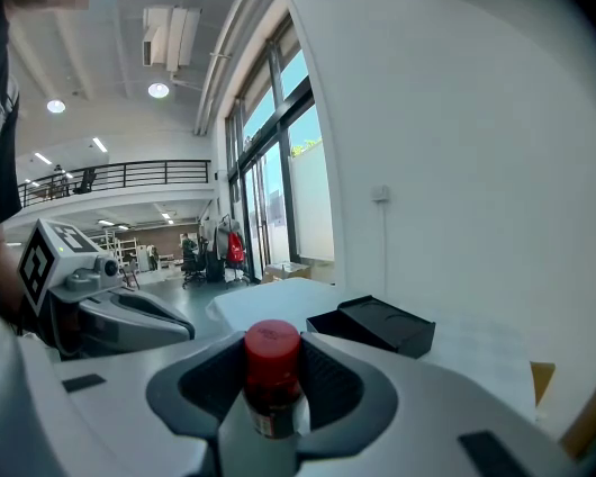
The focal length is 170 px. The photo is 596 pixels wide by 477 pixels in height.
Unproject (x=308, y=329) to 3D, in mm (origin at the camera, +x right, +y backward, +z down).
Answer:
(35, -449, 259)

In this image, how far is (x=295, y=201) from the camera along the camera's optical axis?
213.8cm

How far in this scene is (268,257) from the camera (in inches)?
109.63

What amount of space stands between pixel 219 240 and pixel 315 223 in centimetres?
221.4

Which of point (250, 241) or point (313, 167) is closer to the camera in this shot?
point (313, 167)

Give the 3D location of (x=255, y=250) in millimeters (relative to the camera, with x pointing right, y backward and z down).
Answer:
(-807, -3169, 223)

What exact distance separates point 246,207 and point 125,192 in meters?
3.669

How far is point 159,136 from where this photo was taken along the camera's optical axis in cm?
360.8

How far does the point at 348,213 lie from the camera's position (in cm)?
113.2

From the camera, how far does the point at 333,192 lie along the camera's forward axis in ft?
3.892

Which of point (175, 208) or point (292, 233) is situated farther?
point (175, 208)

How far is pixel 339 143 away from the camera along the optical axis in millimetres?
1118

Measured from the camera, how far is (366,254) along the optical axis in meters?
1.043

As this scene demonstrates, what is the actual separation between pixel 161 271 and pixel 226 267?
2.514m

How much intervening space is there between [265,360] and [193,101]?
6.768 meters

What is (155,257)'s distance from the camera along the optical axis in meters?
3.822

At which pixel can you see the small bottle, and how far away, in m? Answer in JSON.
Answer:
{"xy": [273, 381], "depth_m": 0.073}

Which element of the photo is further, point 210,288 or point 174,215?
point 174,215
